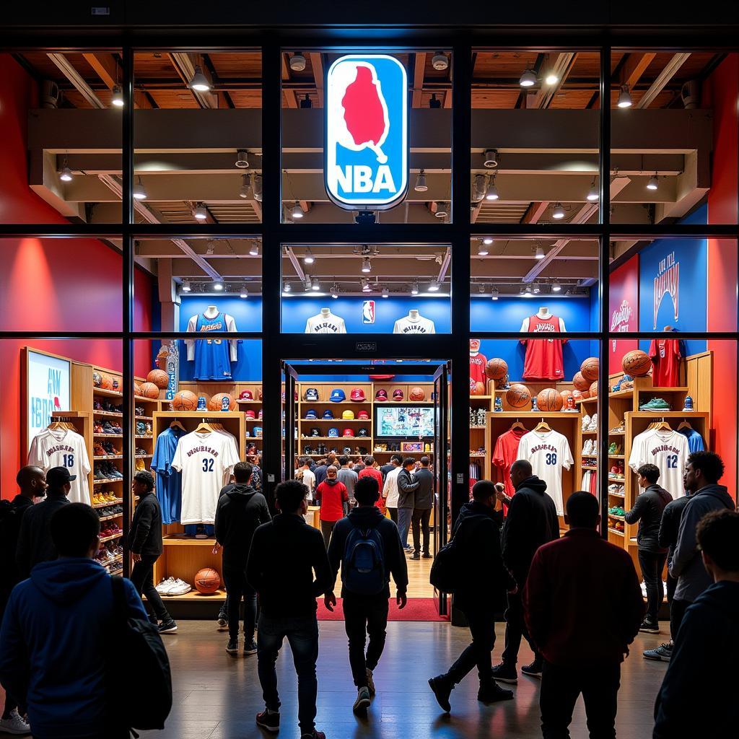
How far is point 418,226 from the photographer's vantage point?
6832 millimetres

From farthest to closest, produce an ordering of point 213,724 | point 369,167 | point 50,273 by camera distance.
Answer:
point 50,273 > point 369,167 > point 213,724

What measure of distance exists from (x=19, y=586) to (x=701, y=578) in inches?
150

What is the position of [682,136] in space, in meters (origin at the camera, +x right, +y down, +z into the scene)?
(3.36, -2.50, 7.85)

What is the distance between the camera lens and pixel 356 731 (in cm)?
452

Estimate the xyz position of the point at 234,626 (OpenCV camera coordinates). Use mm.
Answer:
(-1146, 2190, 6219)

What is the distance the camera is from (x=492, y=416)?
10.1 meters

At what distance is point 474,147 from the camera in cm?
760

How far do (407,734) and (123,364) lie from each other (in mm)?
4064

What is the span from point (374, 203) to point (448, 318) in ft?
4.23

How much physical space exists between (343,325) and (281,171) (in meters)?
1.64

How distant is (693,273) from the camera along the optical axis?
8805 mm

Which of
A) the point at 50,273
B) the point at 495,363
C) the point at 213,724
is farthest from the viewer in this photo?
the point at 495,363

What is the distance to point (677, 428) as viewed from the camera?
8.40 meters

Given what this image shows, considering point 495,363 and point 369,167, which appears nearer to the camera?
point 369,167

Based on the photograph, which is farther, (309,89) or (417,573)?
(417,573)

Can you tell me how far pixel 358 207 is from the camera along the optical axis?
6820 mm

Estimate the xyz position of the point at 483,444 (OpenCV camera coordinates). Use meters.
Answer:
(1.69, 1.12, 10.81)

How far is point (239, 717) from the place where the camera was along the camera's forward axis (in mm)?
4742

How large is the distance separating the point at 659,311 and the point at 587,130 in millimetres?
3605

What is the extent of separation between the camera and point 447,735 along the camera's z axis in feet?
14.6

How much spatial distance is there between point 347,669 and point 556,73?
599 centimetres
